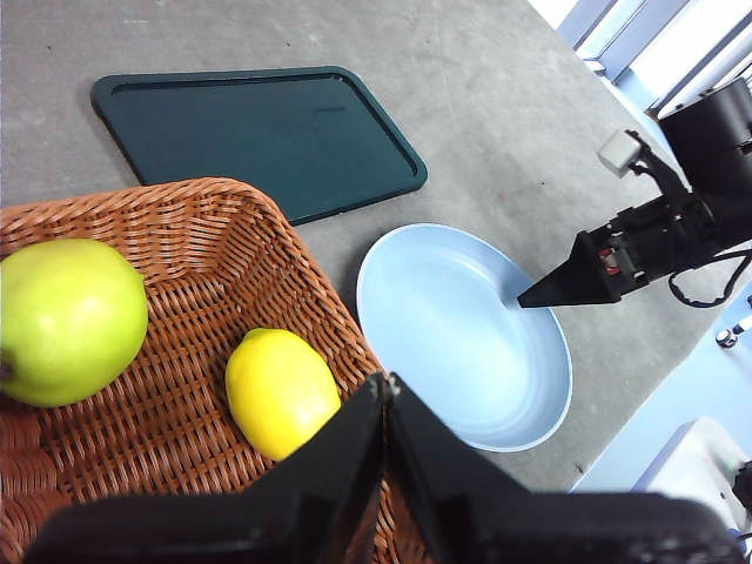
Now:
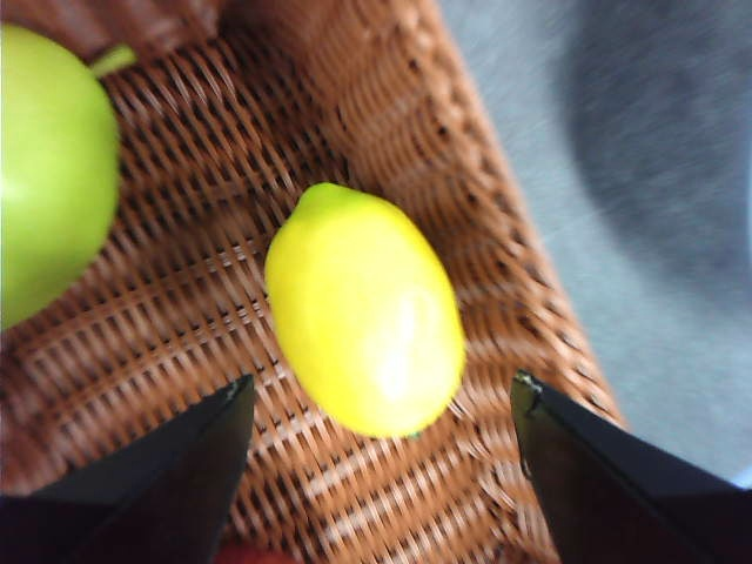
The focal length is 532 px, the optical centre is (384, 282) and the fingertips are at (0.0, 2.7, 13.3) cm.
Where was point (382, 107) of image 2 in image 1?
[283, 298]
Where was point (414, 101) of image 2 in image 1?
[301, 291]
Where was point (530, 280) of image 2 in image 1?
[371, 365]
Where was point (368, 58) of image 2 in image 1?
[274, 276]
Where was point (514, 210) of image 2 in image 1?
[357, 333]
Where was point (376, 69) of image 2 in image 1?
[279, 281]
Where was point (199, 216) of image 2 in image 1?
[175, 363]
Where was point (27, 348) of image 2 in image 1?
[56, 443]
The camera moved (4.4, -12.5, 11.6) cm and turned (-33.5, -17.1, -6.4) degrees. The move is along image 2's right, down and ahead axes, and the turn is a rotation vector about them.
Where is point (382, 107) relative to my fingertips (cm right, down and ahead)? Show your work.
Same point in image 1: (283, 298)
Lens distortion: small
Corrected for the turn = (283, 298) rotated by (33.5, 17.1, 6.4) degrees = (463, -52)
Parallax in y = -52 - 107 = -159 px
Pixels from centre = -52 - 282 = -334 px
Depth = (focal length * move down - pixels from centre * move ahead) / parallax = (532 * (-12.5) - (-334) * 11.6) / (-159) = (-6650 - (-3874.4)) / (-159) = -2775.6 / (-159) = 17.5 cm
Right of the camera = (x - centre x) * depth / focal length = (382 - 384) * 17.5 / 532 = -0.1 cm
Down from the camera = (y - centre y) * depth / focal length = (107 - 282) * 17.5 / 532 = -5.8 cm
Offset = (right, down, depth) - fingertips = (-0.1, -5.8, 17.5) - (0.0, 2.7, 13.3) = (-0.1, -8.5, 4.2) cm
Between the fingers? no
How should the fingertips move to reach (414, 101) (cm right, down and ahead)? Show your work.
Same point in image 1: (301, 291)
Lens distortion: small
Corrected for the turn = (301, 291) rotated by (33.5, 17.1, 6.4) degrees = (485, -61)
Parallax in y = -61 - 101 = -162 px
Pixels from centre = -61 - 282 = -343 px
Depth = (focal length * move down - pixels from centre * move ahead) / parallax = (532 * (-12.5) - (-343) * 11.6) / (-162) = (-6650 - (-3978.8)) / (-162) = -2671.2 / (-162) = 16.5 cm
Right of the camera = (x - centre x) * depth / focal length = (414 - 384) * 16.5 / 532 = 0.9 cm
Down from the camera = (y - centre y) * depth / focal length = (101 - 282) * 16.5 / 532 = -5.6 cm
Offset = (right, down, depth) - fingertips = (0.9, -5.6, 16.5) - (0.0, 2.7, 13.3) = (0.9, -8.3, 3.2) cm
Between the fingers? no
